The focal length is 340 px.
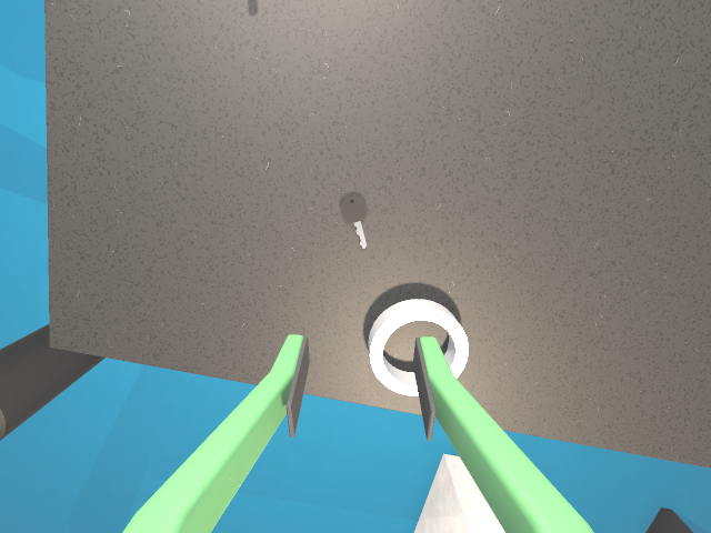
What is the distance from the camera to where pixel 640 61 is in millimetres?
307

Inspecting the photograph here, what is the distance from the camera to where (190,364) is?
1.256ft

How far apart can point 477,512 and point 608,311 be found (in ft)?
3.467

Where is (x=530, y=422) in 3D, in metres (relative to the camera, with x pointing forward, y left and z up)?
(0.414, -0.212, -0.189)

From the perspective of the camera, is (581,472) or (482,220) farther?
(581,472)

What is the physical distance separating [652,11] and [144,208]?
0.492m

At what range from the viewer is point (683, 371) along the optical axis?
39.9cm

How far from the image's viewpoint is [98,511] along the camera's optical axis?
1.373m

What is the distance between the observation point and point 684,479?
139.1cm

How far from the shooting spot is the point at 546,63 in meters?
0.306

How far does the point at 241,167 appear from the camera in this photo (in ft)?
1.066

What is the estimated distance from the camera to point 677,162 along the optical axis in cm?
33.2

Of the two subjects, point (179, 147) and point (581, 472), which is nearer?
point (179, 147)

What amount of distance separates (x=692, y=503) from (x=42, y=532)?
8.818 ft

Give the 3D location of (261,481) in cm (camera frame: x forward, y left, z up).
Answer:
(134.8, 37.0, -84.7)

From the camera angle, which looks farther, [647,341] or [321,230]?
[647,341]

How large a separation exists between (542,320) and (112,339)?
0.470 m
